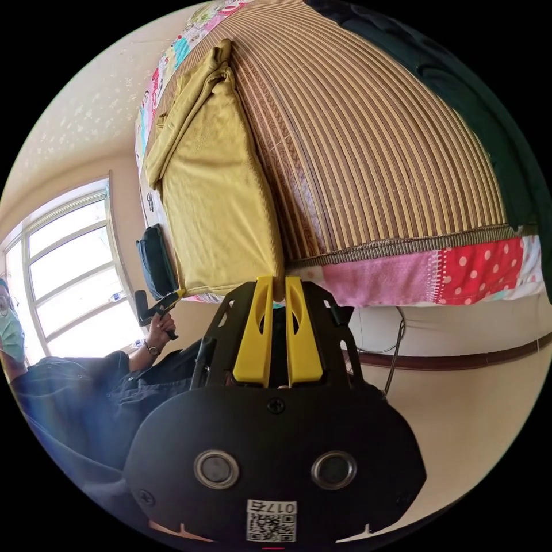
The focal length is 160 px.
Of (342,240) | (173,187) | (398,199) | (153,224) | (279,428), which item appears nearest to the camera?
(279,428)

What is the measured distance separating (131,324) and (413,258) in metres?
1.937

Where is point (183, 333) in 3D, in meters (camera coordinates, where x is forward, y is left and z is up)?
(1.488, 0.950, -0.526)

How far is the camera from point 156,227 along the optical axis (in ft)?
2.105

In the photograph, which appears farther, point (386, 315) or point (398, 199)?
point (386, 315)

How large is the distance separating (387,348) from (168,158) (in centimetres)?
139.5

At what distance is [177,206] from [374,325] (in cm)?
111.4

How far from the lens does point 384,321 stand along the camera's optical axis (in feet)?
2.618

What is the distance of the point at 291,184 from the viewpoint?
0.169m

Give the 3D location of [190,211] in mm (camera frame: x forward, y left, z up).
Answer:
(330, 198, 167)

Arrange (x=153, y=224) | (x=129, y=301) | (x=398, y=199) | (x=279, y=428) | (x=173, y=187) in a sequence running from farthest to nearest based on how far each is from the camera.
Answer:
(x=129, y=301)
(x=153, y=224)
(x=173, y=187)
(x=398, y=199)
(x=279, y=428)

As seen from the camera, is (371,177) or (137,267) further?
(137,267)

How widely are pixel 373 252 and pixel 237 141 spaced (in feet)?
0.765

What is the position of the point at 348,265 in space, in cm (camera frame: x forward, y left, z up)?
(16.4, -8.0, 1.9)

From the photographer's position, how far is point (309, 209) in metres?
0.167

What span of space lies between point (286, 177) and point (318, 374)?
0.646 feet

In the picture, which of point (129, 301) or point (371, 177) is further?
point (129, 301)

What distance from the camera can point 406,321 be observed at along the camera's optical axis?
0.675 m

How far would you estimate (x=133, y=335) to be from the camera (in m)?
1.210

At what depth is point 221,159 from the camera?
209 mm

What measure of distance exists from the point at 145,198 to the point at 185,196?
823mm

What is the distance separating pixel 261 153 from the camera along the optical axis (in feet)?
0.580

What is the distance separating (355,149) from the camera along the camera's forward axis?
11.1cm
